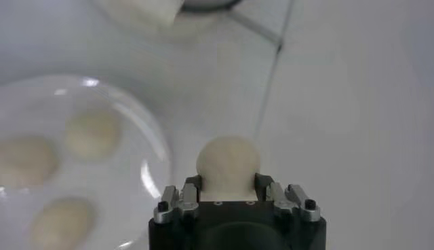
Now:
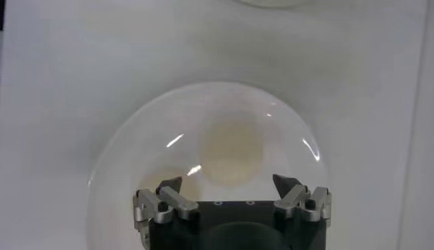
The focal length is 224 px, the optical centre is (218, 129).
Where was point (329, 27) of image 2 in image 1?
[196, 61]
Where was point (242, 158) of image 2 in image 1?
[103, 140]
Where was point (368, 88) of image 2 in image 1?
[220, 111]
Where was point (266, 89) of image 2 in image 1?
[136, 93]
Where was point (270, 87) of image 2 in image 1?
[139, 93]
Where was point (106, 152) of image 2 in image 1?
out of view
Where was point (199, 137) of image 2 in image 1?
[67, 116]
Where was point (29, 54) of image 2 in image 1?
out of view
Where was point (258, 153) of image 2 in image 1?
[118, 139]
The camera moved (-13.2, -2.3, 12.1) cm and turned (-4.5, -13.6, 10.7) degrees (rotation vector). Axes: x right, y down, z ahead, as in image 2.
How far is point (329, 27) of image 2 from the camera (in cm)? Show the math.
Same point in image 1: (196, 61)
Lens distortion: small
Corrected for the turn = (196, 61) rotated by (4.5, 13.6, -10.7) degrees = (235, 42)
Disparity in x = 235 - 329 = -94 px
Pixels from centre = 235 - 218 = 17 px
Depth = (focal length * move right - pixels from centre * move ahead) / disparity = (224 * (-13.2) - 17 * 12.1) / (-94) = (-2956.8 - 205.7) / (-94) = -3162.5 / (-94) = 33.6 cm
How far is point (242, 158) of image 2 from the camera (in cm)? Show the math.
Same point in image 1: (103, 140)
Lens distortion: small
Corrected for the turn = (103, 140) rotated by (4.5, 13.6, -10.7) degrees = (166, 137)
Disparity in x = 166 - 242 = -76 px
Pixels from centre = 166 - 218 = -52 px
Depth = (focal length * move right - pixels from centre * move ahead) / disparity = (224 * (-13.2) - (-52) * 12.1) / (-76) = (-2956.8 - (-629.2)) / (-76) = -2327.6 / (-76) = 30.6 cm
